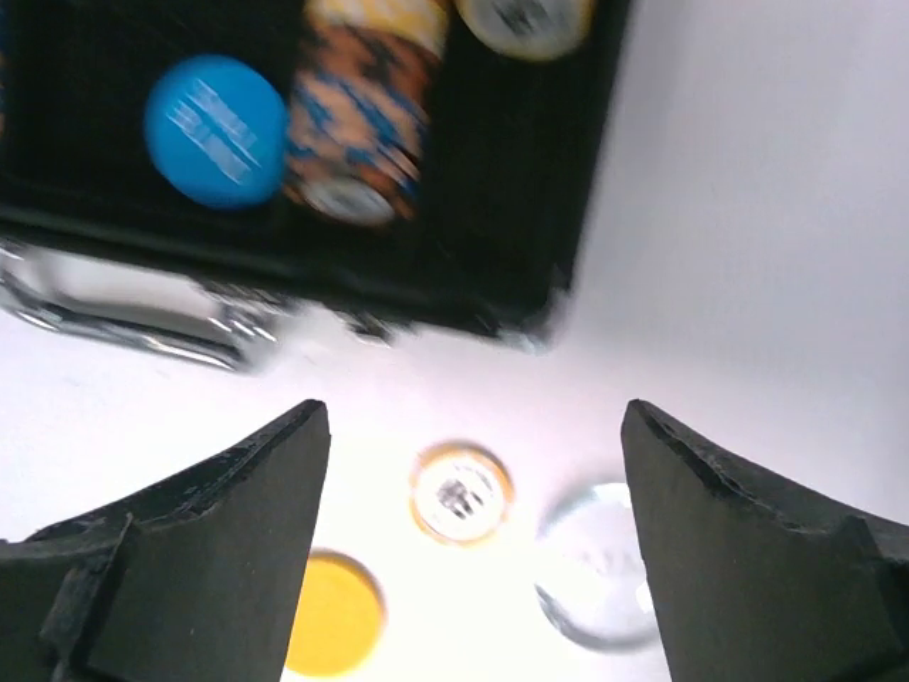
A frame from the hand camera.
Operator: Fingertips: closer than 310 mm to the blue button at x=215, y=121?
Robot: yep
Operator: Please report the distance between the fingertips and the plain yellow button at x=341, y=610. Report lengths in millimeters. Just the number.
Robot: 138
Operator: left or right for the chrome handle
Robot: left
